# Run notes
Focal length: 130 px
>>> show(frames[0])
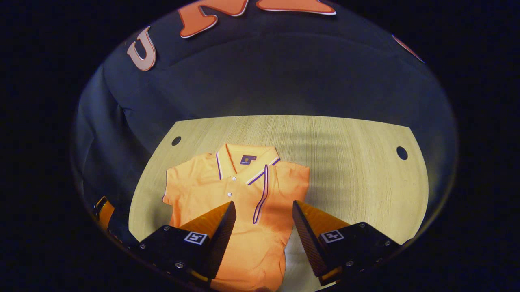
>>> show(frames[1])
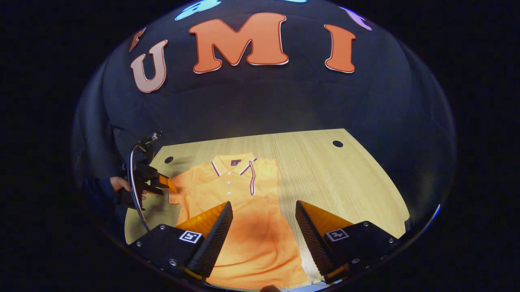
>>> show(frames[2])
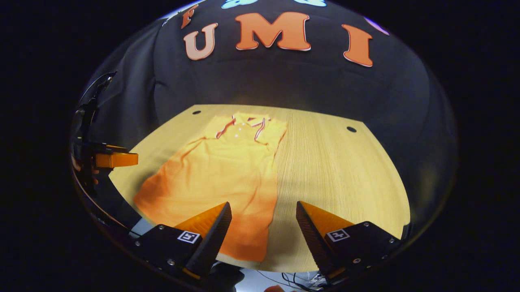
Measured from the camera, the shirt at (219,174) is 29.6 cm away.
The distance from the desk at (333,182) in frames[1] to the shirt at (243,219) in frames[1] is 30.4 cm.
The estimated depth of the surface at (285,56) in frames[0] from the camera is 21.4 cm.
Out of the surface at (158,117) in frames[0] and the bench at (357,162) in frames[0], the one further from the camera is the surface at (158,117) in frames[0].
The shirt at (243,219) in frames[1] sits 29.8 cm from the camera.
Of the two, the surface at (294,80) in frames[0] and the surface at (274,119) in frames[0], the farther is the surface at (274,119) in frames[0].
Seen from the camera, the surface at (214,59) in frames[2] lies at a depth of 51.7 cm.
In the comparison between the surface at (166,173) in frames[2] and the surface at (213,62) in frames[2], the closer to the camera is the surface at (166,173) in frames[2].
